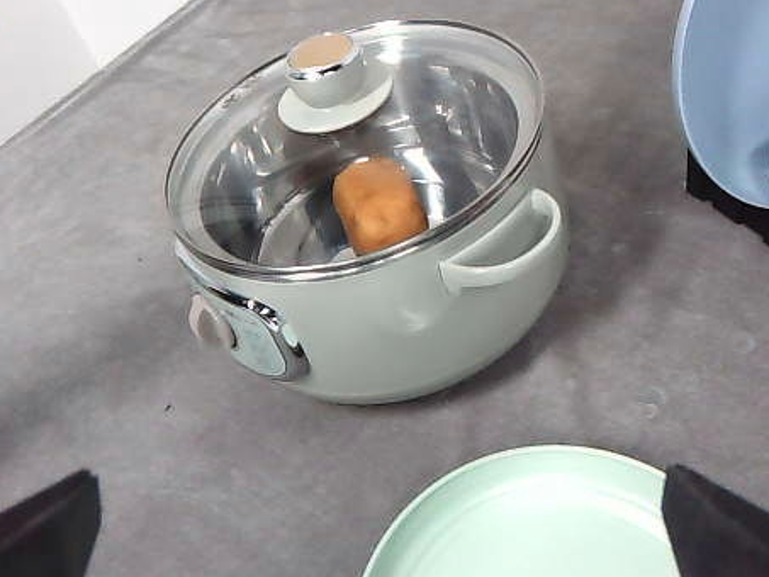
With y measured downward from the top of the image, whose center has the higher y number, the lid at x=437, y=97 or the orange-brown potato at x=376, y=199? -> The orange-brown potato.
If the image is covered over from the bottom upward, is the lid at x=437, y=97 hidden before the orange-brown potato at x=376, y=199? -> No.
